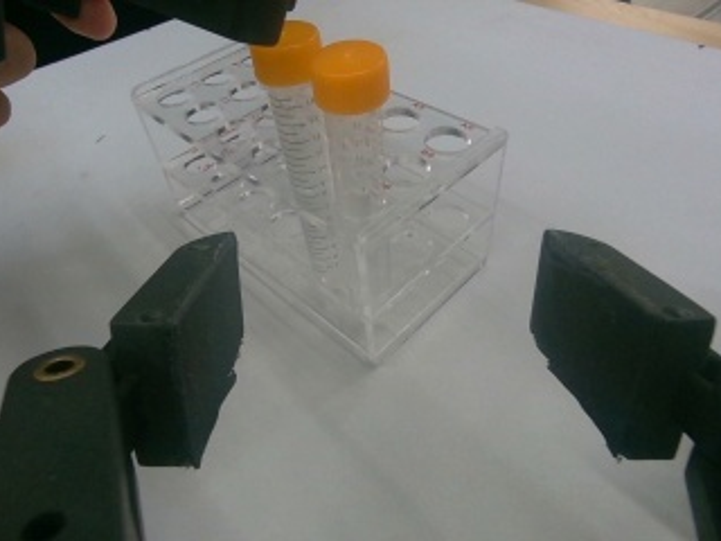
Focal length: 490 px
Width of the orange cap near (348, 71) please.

0.8in.

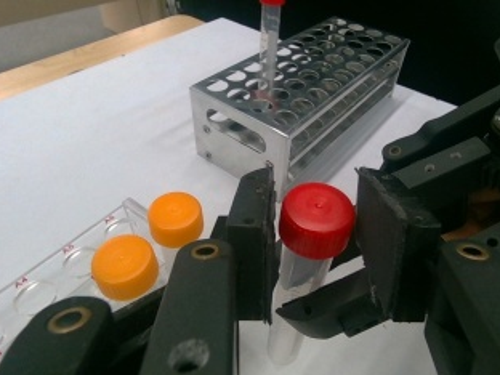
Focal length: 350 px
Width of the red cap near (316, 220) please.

0.8in.

